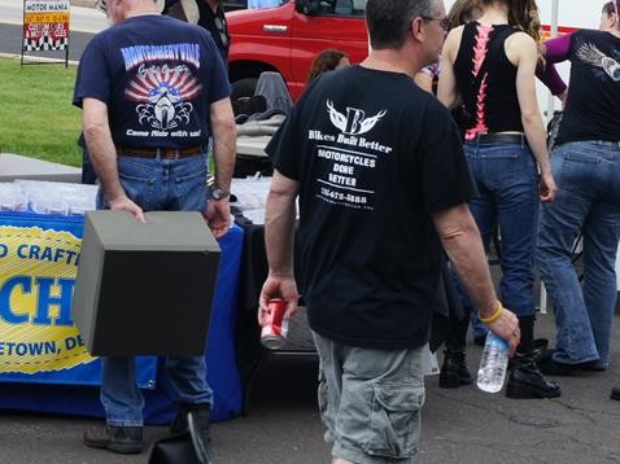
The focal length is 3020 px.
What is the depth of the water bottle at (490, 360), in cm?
755.0
